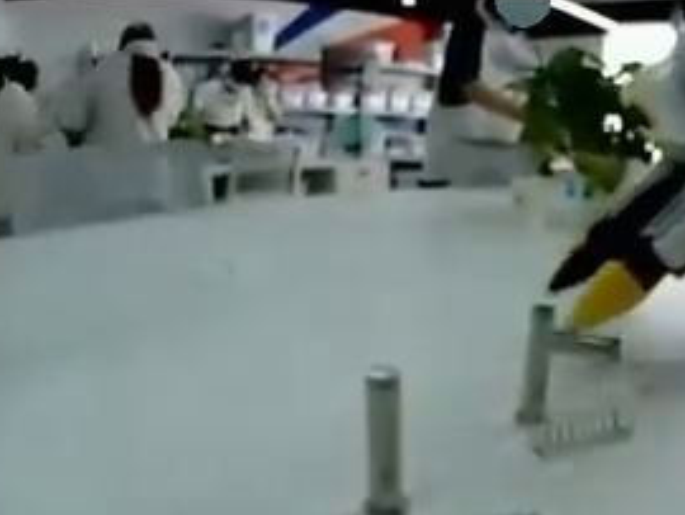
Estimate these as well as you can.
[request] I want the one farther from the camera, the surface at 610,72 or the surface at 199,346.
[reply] surface at 610,72
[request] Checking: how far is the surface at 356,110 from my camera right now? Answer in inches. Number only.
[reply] 162.1
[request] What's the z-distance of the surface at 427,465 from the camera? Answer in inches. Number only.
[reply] 8.5
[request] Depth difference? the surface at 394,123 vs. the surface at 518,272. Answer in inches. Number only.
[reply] 143.7
